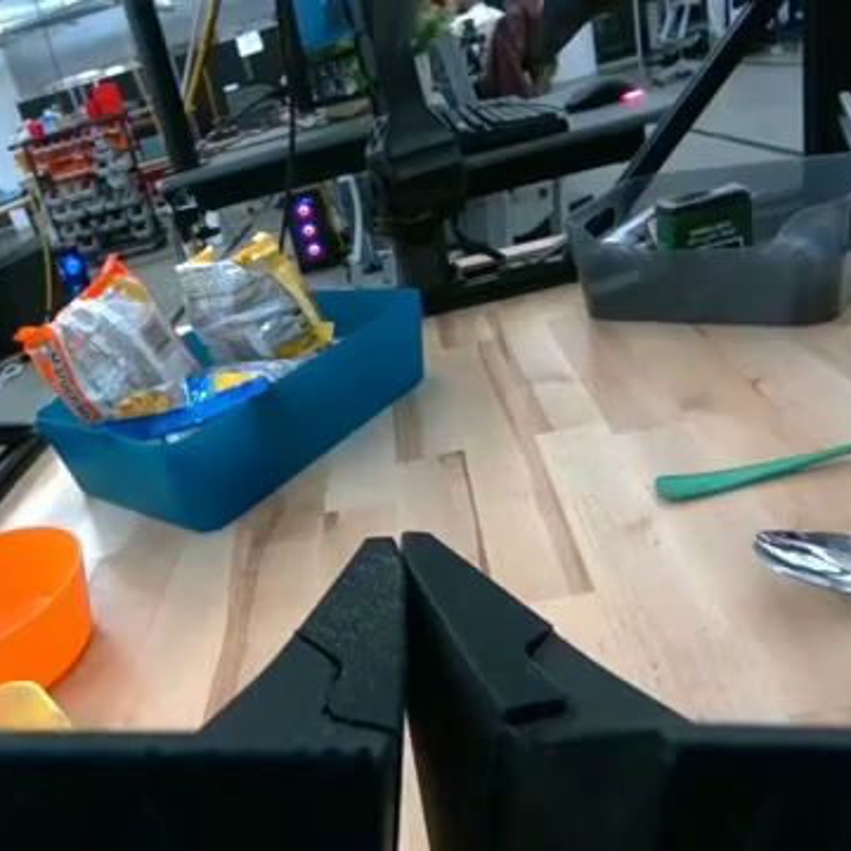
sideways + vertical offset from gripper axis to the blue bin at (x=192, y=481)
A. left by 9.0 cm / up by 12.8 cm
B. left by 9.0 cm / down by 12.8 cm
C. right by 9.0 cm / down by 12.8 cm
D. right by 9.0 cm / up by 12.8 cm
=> B
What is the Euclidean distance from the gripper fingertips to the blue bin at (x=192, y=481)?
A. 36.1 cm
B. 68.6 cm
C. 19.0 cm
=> A
